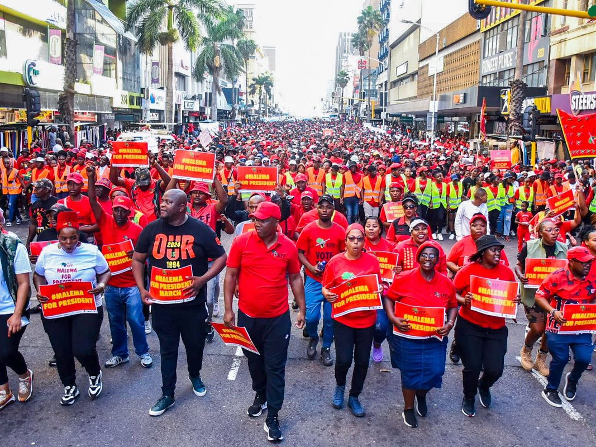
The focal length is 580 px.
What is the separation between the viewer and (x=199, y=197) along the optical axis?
23.5 feet

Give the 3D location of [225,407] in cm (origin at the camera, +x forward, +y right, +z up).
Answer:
(524, -64, -164)

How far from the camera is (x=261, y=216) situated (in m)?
4.57

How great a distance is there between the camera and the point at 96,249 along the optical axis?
5269 mm

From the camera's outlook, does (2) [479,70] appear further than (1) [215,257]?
Yes

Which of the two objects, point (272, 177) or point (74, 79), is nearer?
point (272, 177)

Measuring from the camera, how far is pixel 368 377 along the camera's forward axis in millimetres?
5959

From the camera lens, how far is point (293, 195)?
1015 cm

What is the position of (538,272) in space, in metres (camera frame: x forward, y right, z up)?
(5.98, 2.47, -0.50)

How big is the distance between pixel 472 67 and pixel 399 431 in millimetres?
47139

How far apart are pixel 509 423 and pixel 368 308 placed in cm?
162

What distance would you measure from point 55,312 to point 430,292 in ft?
10.3

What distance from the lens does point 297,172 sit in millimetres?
13456

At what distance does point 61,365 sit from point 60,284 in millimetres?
750

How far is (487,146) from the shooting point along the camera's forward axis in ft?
79.9

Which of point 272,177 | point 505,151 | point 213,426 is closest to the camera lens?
point 213,426

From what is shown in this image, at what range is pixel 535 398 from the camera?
217 inches

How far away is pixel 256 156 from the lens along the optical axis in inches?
733

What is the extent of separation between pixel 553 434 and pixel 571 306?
109 centimetres

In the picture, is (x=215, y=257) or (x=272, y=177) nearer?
(x=215, y=257)

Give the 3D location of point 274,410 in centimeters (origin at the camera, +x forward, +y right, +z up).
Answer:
(468, -19, -150)

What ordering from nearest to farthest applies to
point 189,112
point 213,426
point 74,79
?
point 213,426 < point 74,79 < point 189,112

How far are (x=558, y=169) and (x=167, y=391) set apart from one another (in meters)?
14.5
